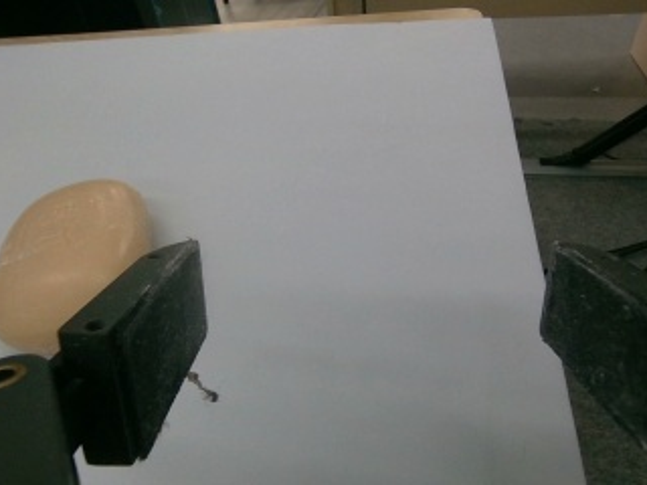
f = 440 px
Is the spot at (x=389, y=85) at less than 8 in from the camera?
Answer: No.
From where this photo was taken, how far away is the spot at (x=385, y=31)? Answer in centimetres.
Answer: About 34.8 cm.
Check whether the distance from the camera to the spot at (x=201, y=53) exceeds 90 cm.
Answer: No.
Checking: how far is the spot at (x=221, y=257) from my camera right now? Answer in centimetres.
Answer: About 18.3 cm.
